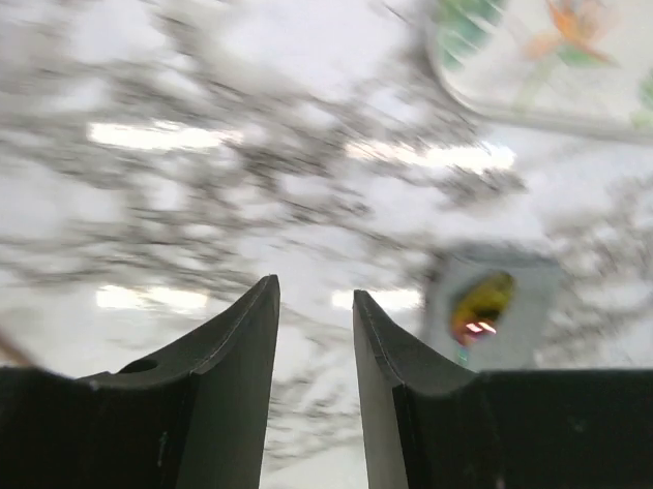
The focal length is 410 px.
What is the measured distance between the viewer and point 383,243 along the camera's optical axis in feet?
0.953

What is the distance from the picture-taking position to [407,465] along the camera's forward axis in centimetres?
6.1

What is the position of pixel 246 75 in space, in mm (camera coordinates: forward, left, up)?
(251, 49, 104)

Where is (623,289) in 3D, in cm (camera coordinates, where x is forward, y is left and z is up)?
(33.6, -25.1, -3.8)

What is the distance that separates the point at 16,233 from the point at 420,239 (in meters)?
0.264

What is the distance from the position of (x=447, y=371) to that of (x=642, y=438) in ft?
0.150

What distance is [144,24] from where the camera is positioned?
236 mm

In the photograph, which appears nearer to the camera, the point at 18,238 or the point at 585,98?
the point at 18,238

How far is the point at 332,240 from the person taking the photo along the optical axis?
0.930ft

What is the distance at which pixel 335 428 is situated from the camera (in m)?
0.318

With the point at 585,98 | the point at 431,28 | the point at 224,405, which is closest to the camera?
the point at 224,405

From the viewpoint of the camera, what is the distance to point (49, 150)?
0.242m

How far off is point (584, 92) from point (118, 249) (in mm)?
338

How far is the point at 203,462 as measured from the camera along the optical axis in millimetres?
72

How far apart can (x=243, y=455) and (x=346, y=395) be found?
220mm

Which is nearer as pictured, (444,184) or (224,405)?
(224,405)

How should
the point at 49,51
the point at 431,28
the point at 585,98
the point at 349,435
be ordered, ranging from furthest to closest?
the point at 349,435 → the point at 585,98 → the point at 431,28 → the point at 49,51

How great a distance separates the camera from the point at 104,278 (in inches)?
10.36

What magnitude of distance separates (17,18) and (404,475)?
294 mm

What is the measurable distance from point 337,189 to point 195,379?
0.218m

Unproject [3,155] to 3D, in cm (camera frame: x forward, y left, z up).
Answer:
(23.8, 19.1, 5.3)

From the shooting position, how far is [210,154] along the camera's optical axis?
25.8cm
